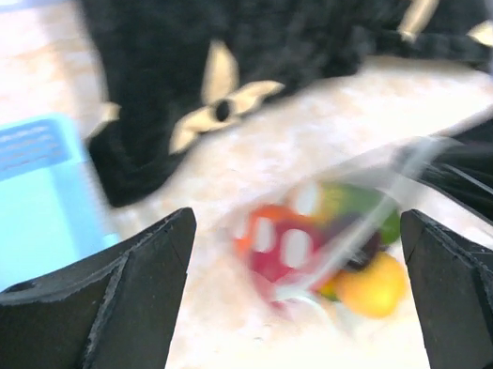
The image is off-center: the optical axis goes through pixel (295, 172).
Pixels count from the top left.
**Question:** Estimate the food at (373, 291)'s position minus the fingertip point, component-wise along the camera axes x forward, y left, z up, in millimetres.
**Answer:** (161, -65, -82)

